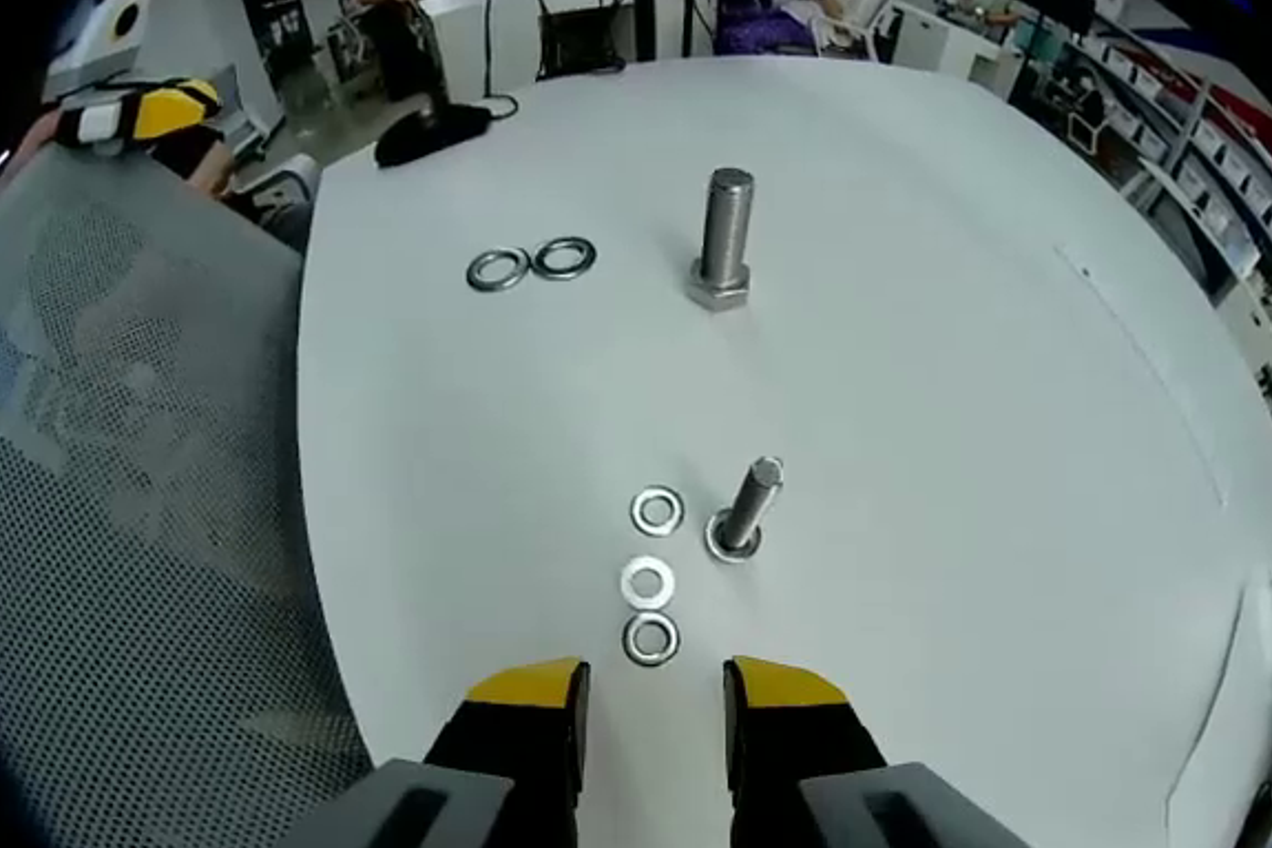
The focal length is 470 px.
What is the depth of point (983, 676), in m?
0.13
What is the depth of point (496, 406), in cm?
19.5
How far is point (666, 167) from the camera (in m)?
0.28
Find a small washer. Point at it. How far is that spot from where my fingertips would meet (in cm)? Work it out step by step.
Where the fingertips would meet: pixel (675, 647), depth ~ 12.8 cm
Small washer: pixel (642, 621), depth ~ 15.4 cm
Forward = object depth - fingertip depth = 15.4 - 12.8 = 2.6 cm
Right of the fingertips ~ -0.9 cm
Down from the fingertips ~ 0.1 cm
Total distance = sqrt(forward**2 + right**2 + down**2) = sqrt(2.6**2 + (-0.9)**2 + 0.1**2) = 2.8 cm
